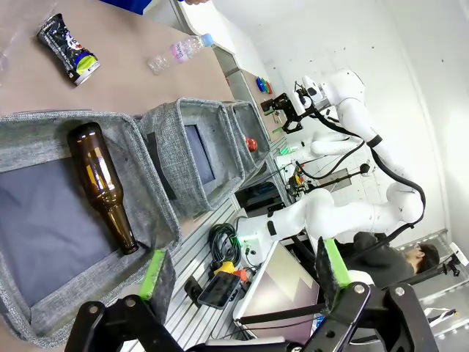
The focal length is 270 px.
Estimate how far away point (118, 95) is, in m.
0.477
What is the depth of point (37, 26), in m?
0.309
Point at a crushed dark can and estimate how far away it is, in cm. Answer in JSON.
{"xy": [80, 62], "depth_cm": 34.7}
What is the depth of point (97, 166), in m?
0.327
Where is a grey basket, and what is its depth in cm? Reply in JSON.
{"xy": [163, 125], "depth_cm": 45.3}
